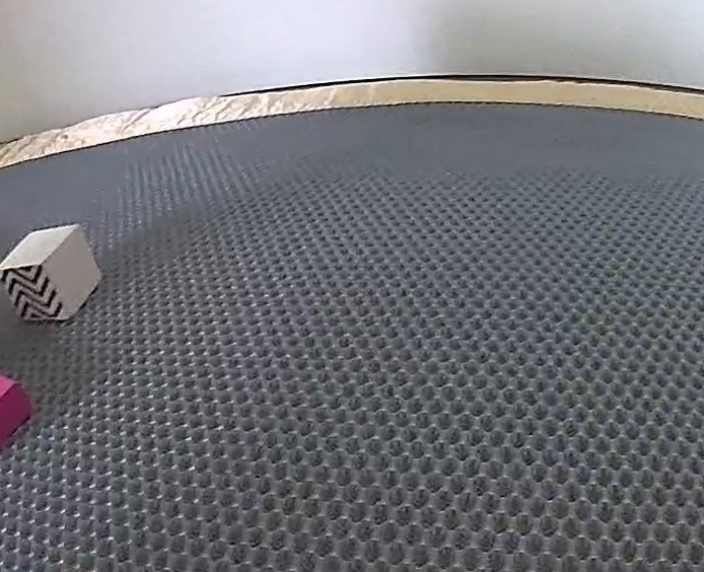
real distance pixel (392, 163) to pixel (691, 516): 22.8 centimeters
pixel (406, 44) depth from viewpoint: 43.9 centimeters
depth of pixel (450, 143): 33.3 centimeters
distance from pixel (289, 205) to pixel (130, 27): 27.5 centimeters
